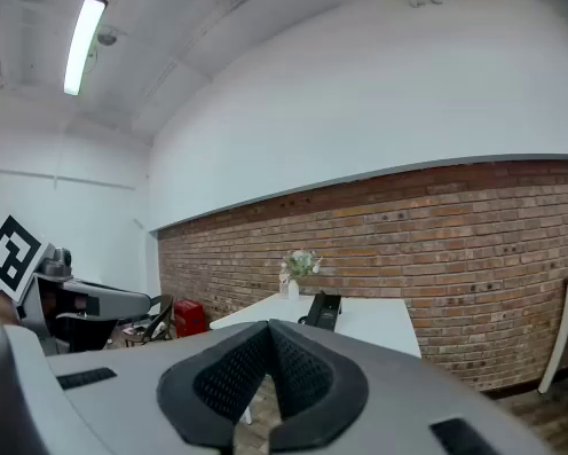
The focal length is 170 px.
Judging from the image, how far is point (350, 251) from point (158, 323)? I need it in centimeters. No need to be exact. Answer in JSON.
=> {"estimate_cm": 156}
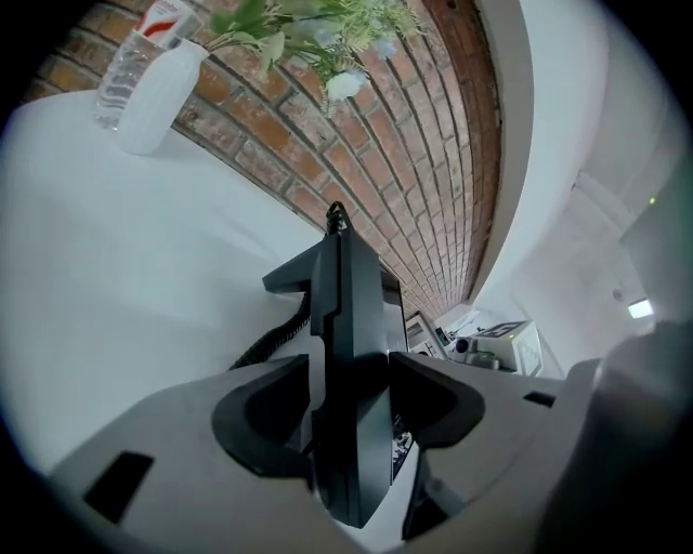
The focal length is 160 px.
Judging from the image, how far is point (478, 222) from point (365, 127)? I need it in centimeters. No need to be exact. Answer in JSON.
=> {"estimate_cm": 78}
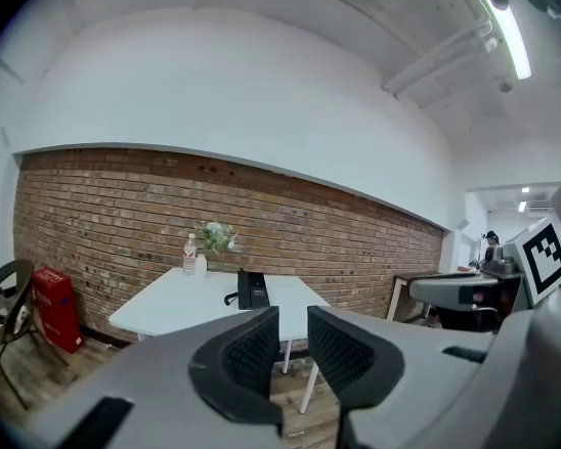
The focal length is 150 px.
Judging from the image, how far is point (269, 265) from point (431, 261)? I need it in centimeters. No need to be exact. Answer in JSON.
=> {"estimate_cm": 235}
